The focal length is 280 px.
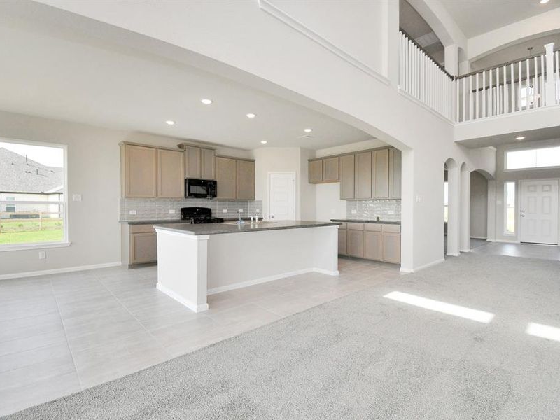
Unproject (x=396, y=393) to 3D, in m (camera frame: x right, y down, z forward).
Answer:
(0.71, 1.12, 1.74)

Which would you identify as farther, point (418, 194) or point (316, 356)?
point (418, 194)

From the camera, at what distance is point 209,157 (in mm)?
6543

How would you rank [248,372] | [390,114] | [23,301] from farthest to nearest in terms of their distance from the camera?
[390,114]
[23,301]
[248,372]

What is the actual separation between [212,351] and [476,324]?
2.53 metres

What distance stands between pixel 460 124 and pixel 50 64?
23.9ft

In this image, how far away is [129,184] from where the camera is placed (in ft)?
17.9

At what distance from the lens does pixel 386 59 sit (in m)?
4.29

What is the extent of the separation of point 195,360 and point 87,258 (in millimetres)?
4355

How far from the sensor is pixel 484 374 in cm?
196

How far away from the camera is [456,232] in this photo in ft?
21.9

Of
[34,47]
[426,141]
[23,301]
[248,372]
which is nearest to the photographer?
[248,372]

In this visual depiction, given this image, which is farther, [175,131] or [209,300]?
[175,131]

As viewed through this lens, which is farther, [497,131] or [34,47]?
[497,131]

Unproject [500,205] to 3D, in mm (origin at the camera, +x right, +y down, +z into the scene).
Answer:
(7061, -144, 9138)

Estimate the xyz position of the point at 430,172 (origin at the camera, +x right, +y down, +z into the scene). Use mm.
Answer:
(2888, -718, 5453)

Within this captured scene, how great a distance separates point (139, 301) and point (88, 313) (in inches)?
21.3

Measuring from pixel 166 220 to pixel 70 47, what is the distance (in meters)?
3.72

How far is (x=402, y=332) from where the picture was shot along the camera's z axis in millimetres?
2595

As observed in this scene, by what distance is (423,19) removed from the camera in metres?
6.06

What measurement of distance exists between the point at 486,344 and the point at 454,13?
7.09 metres

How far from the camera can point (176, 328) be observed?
2665 mm

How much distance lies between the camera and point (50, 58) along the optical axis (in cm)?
285
